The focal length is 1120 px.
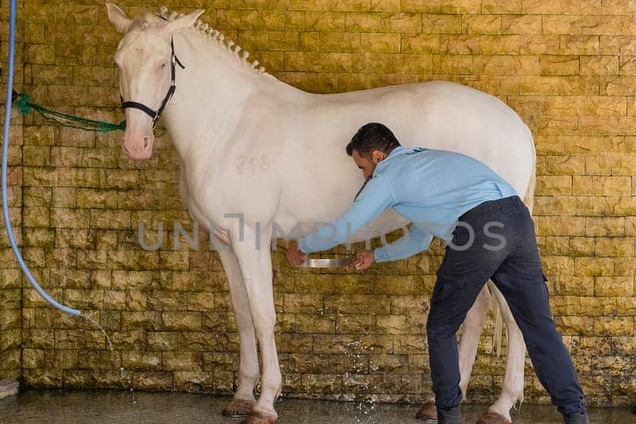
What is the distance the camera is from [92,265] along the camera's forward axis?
6.24 meters

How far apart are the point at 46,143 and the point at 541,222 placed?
2775mm

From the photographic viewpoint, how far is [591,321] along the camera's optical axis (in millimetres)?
6187

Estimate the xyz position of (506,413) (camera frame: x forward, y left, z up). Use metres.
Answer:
(5.70, -0.96, -1.03)

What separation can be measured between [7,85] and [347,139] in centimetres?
165

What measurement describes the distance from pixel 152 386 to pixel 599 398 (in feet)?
8.18

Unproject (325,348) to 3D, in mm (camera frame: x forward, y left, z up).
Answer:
(6218, -40, -762)

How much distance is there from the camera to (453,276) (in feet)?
15.9

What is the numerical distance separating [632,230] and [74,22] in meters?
3.28

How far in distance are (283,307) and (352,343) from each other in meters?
0.43

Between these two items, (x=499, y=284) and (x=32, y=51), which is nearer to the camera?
(x=499, y=284)

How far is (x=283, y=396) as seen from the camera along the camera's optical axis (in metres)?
6.22

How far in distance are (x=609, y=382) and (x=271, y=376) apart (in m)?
1.95

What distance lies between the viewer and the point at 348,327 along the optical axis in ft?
20.4

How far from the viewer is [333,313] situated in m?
6.21

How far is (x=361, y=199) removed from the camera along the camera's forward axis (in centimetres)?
481

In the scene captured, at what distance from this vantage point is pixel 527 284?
16.1 ft

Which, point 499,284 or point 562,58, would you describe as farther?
point 562,58

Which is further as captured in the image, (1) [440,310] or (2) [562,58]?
(2) [562,58]

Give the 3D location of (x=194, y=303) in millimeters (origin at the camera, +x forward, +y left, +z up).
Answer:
(6227, 689, -509)

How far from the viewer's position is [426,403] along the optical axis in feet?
19.8
